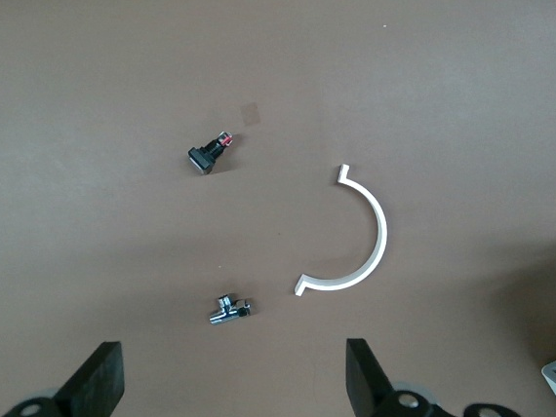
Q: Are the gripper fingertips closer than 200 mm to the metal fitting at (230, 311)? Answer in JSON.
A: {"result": false}
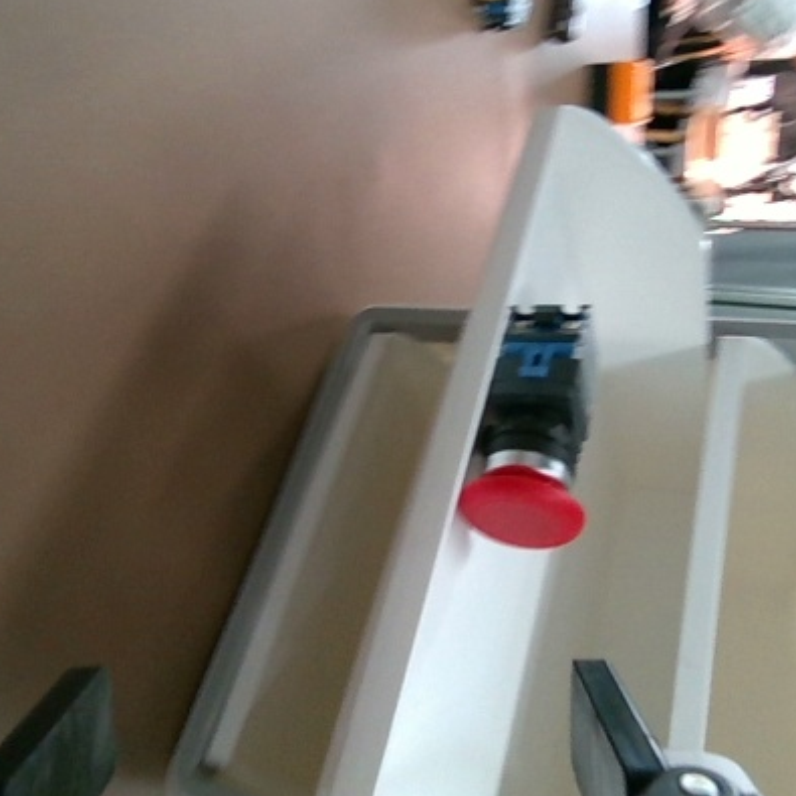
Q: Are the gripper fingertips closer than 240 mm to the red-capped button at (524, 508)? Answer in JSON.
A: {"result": true}
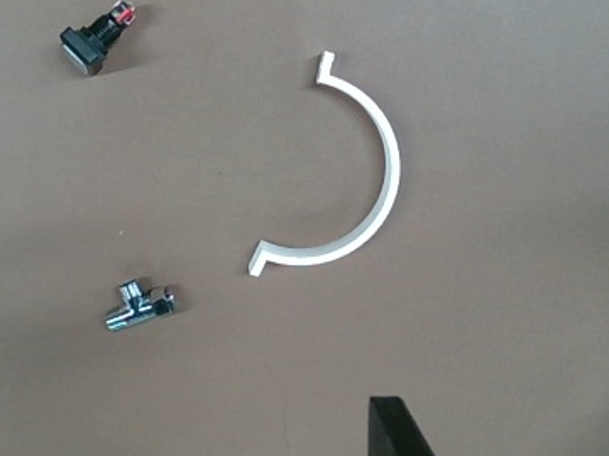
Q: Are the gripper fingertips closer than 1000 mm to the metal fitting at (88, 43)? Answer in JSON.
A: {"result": true}
